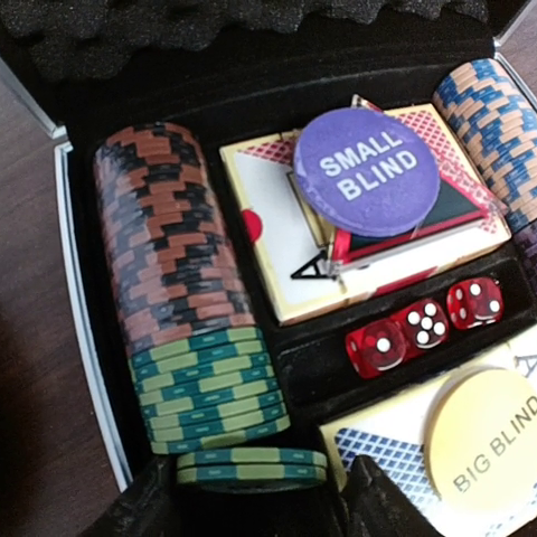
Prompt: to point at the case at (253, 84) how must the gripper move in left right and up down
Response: 0.004 metres left and 0.099 metres up in the gripper frame.

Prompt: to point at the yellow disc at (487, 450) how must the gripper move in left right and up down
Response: 0.068 metres right and 0.002 metres up in the gripper frame.

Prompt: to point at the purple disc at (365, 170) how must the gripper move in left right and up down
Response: 0.030 metres right and 0.072 metres up in the gripper frame.

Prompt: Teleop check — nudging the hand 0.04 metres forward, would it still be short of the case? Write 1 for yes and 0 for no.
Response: 1

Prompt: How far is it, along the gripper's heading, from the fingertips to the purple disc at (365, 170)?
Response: Approx. 0.049 metres.

